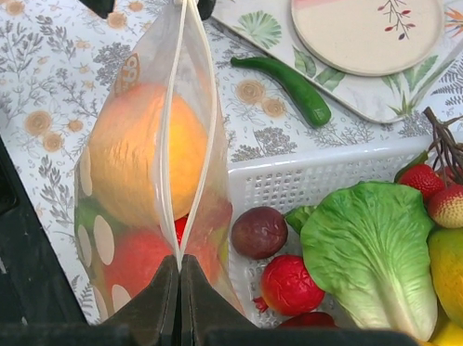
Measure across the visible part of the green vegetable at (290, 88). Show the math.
Actual span ~ 13.9 cm
Edges: (250, 57), (329, 118)
Span in pixels = sqrt((329 - 250)**2 + (118 - 57)**2) = 100 px
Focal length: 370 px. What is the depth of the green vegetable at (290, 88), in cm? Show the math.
Depth = focal length * actual span / span in pixels = 370 * 13.9 / 100 = 51.4 cm
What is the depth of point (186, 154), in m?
0.15
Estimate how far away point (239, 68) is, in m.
0.52
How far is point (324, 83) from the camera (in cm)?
49.8
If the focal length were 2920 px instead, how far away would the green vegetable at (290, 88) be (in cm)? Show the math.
Depth = focal length * actual span / span in pixels = 2920 * 13.9 / 100 = 405.9 cm
